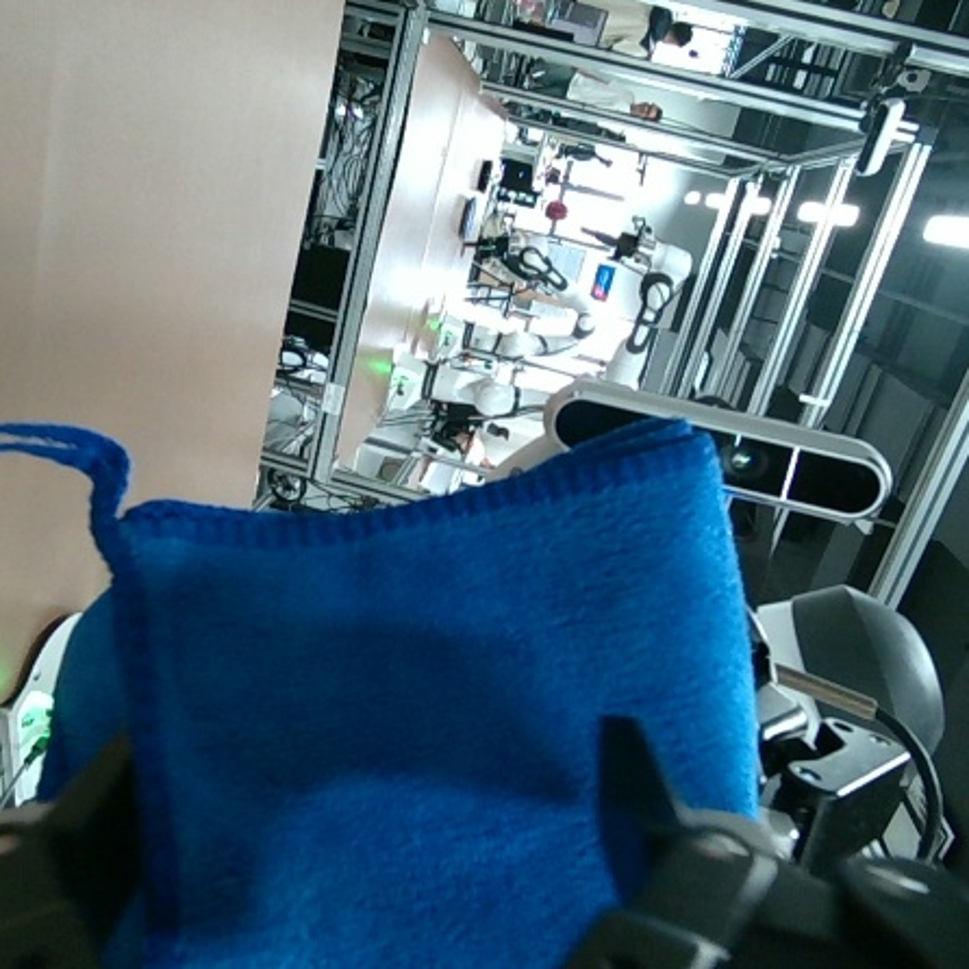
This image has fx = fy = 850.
Prompt: What horizontal-and-vertical displacement aligns the gripper with the towel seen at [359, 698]?
Response: 0.4 centimeters to the left / 2.0 centimeters up

Prompt: Tell me the distance between the camera and the towel.
Response: 15.2 centimeters

